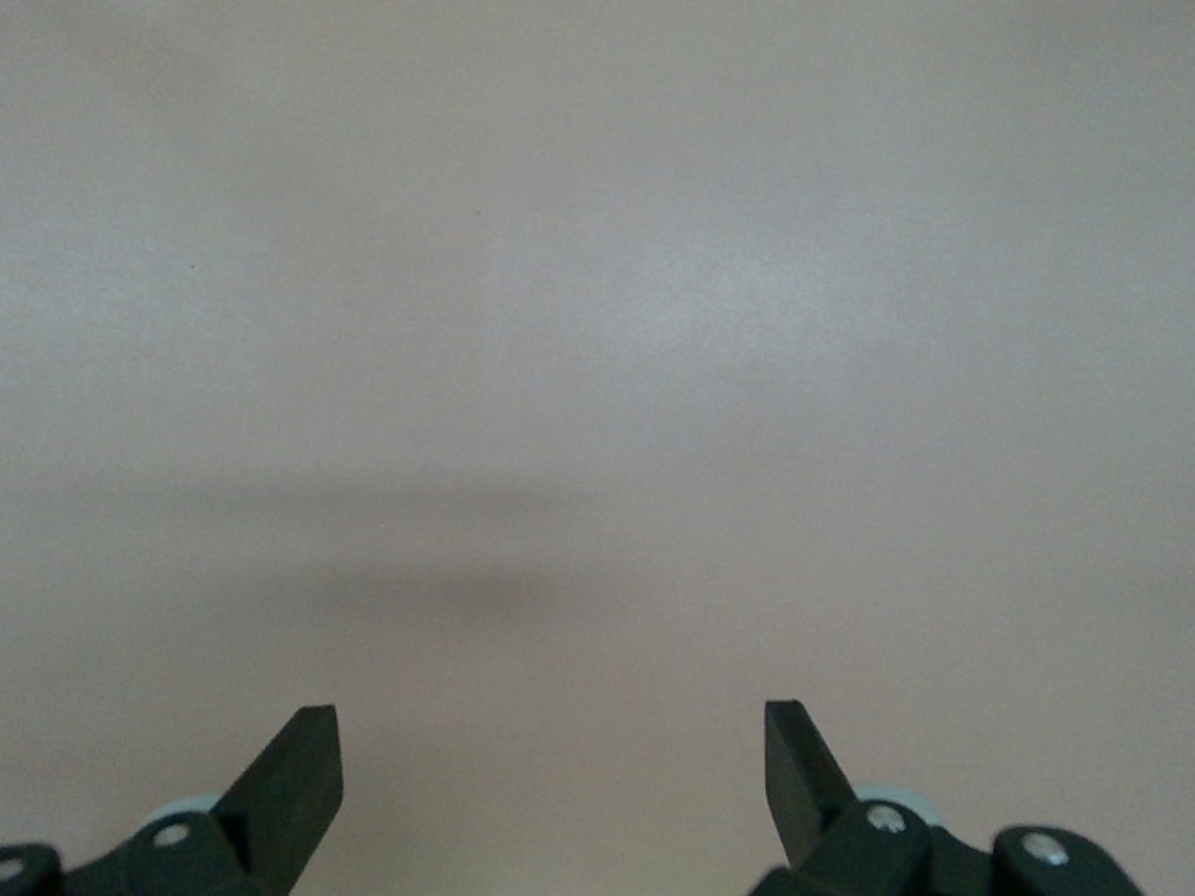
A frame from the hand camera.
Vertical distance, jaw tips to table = 45.4 cm
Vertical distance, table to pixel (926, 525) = 0.0 cm
